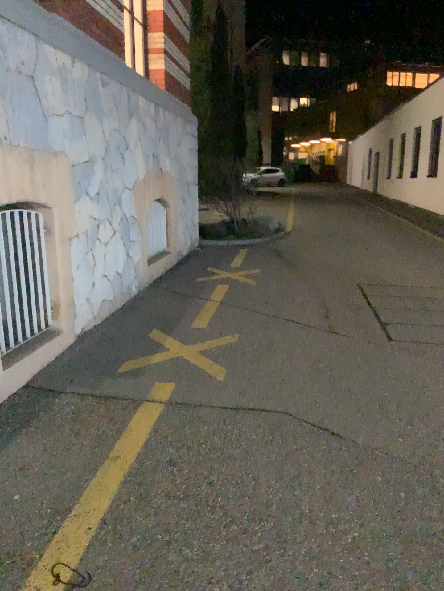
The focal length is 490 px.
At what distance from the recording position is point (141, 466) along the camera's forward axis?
2.47m

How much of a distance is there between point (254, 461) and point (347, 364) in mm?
1481

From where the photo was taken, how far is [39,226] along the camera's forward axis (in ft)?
11.7

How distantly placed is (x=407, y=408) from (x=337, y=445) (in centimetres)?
67

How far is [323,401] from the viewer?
3172 mm

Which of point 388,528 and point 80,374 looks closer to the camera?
point 388,528

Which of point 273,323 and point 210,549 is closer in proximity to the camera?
point 210,549

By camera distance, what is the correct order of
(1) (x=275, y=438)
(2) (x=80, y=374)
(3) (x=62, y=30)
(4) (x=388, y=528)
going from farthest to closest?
1. (3) (x=62, y=30)
2. (2) (x=80, y=374)
3. (1) (x=275, y=438)
4. (4) (x=388, y=528)

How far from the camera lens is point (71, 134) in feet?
13.0

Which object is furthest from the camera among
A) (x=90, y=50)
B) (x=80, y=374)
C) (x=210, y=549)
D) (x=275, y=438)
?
(x=90, y=50)

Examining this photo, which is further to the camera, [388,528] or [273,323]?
[273,323]

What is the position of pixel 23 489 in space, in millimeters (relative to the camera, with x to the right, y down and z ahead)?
(-917, 930, 2273)

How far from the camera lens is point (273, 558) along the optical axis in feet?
6.27

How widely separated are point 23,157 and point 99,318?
184 cm

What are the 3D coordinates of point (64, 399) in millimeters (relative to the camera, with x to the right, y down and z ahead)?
(-1003, 709, 3146)

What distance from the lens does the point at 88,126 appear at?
425 centimetres

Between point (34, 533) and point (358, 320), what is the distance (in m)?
3.56

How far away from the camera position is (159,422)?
9.52 feet

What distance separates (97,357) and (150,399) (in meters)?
0.84

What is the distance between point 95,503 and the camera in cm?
220

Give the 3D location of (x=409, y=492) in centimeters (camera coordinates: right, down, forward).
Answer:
(89, 96, 233)

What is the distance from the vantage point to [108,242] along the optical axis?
15.7 feet

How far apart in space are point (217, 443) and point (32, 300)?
1790 mm
